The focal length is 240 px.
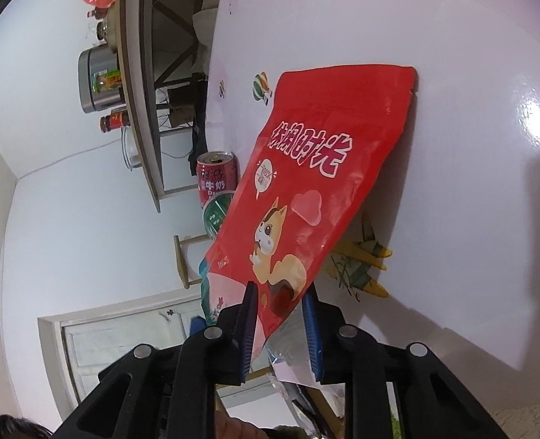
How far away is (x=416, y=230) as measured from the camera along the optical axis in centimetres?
9.1

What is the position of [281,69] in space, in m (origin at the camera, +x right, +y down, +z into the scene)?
(0.009, -0.130, 0.174)

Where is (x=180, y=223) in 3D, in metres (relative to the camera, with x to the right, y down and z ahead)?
(-0.669, 0.028, 1.669)

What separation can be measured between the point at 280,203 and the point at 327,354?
83 millimetres

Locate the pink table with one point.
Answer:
(490, 73)

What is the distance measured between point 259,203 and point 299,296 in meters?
0.067

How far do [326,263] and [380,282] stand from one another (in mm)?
57

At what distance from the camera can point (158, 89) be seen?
1627 mm

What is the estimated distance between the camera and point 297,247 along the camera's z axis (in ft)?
0.365

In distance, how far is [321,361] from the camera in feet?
0.204

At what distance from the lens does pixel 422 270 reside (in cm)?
9.0

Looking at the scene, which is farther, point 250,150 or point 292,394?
point 292,394

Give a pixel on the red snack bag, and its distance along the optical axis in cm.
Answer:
[318,177], 10.6 cm

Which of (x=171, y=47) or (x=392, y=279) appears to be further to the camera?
(x=171, y=47)

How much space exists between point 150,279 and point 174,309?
307 millimetres

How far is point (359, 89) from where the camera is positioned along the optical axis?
0.092 meters

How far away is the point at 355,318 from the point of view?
0.146m

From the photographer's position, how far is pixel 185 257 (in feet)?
5.154

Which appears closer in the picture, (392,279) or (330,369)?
(330,369)
